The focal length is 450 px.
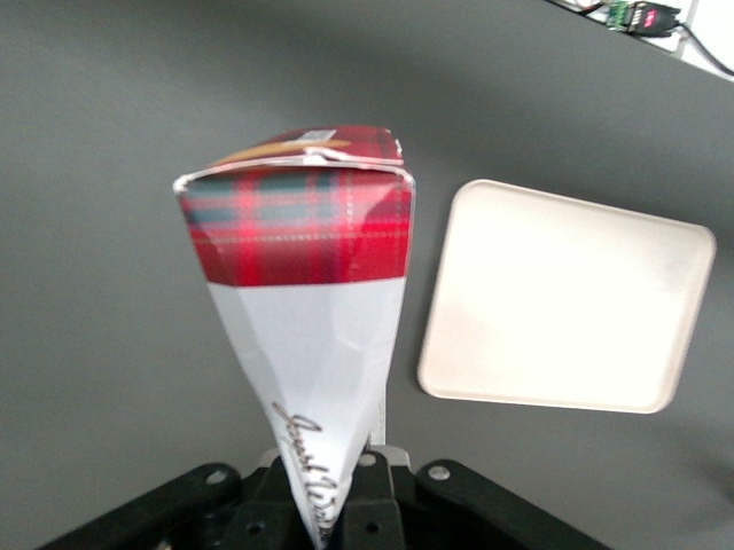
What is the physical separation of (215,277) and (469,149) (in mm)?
480

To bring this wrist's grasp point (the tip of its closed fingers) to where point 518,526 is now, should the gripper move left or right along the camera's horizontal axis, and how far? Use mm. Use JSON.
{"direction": "right", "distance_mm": 42}

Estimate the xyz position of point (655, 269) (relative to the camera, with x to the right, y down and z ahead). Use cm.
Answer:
(38.2, -1.5, 59.2)

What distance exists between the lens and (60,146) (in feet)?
1.389

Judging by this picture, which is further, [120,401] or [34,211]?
[120,401]

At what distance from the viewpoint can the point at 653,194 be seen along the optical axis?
574 millimetres

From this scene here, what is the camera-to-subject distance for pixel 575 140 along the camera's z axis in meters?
0.538

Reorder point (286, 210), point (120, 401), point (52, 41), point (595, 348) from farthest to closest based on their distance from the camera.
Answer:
point (595, 348) > point (120, 401) > point (52, 41) > point (286, 210)

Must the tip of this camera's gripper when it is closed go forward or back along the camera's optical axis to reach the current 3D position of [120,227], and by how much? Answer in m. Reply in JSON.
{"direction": "forward", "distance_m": 0.284}

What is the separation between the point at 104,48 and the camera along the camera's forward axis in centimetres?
41.8

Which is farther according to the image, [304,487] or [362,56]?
[362,56]

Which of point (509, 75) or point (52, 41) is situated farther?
point (509, 75)

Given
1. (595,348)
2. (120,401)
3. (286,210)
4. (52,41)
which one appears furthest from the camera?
(595,348)

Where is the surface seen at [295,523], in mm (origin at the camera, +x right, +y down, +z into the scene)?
(-16, 52, 94)

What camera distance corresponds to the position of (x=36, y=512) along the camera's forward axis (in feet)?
1.566

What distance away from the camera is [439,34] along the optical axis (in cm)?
48.2

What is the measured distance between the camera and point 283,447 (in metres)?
0.091

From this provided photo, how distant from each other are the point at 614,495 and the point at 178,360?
2.071ft

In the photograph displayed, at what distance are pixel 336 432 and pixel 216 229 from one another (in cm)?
4.7

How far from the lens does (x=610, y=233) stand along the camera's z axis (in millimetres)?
567

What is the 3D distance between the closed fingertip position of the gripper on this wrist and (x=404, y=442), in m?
0.427

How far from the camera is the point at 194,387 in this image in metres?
0.491

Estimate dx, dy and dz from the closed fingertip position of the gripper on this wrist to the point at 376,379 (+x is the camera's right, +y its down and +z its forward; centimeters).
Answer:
(1.4, -3.1, -6.9)

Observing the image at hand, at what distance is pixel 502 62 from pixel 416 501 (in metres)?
0.516

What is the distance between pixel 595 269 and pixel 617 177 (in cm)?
12.0

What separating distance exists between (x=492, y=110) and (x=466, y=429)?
1.292 ft

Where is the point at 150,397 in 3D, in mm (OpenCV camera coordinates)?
(-239, 126, 482)
